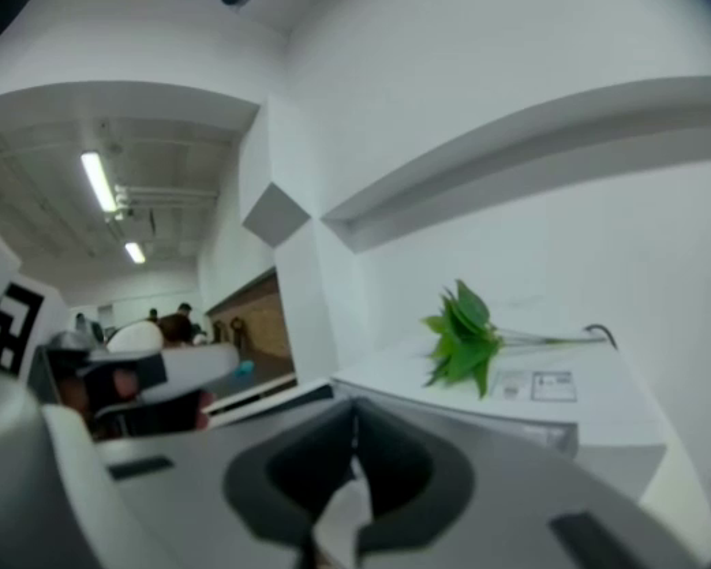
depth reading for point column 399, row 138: 503 millimetres
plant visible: YES
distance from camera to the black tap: Can't see any black tap
